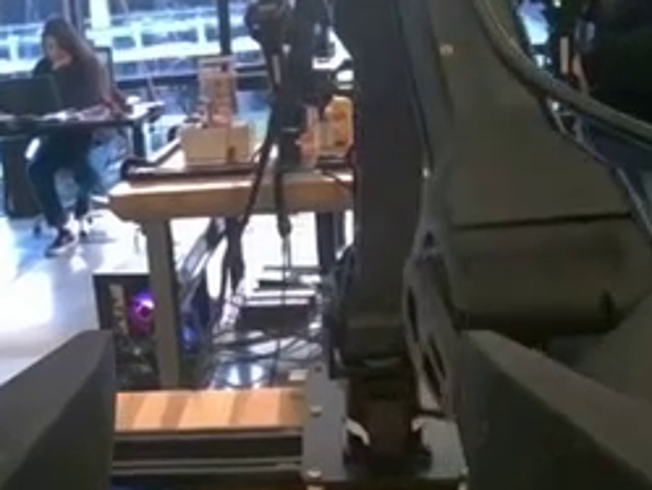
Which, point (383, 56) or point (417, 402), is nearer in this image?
point (383, 56)

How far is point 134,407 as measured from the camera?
0.778 m

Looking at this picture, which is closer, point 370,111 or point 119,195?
point 370,111

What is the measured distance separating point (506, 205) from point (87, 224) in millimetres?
4082

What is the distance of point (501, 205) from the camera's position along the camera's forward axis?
265 mm

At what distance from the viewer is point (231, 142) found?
2.134 meters

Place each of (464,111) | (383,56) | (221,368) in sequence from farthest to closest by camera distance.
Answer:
(221,368) → (383,56) → (464,111)

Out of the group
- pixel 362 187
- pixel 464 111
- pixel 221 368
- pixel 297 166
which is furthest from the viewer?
pixel 221 368

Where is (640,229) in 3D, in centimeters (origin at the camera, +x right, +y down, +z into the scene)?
(9.1, -0.5, 26.0)

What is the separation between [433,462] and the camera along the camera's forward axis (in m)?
0.629

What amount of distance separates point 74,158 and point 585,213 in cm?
389.6

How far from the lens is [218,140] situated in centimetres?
214.8

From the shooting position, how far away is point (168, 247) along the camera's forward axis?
1.941m

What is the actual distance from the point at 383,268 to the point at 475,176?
0.296m

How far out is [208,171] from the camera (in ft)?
6.682

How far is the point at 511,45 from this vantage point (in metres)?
0.311

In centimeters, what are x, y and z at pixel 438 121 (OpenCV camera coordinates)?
(3.8, -4.2, 29.6)

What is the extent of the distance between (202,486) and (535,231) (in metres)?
0.453

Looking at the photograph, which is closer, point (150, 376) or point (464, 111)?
point (464, 111)

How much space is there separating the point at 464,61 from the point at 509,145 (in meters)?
0.042

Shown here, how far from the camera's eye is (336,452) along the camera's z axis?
646 mm

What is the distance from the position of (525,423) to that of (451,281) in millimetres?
160

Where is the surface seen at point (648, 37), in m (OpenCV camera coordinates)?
(0.618, -0.403, 1.716)
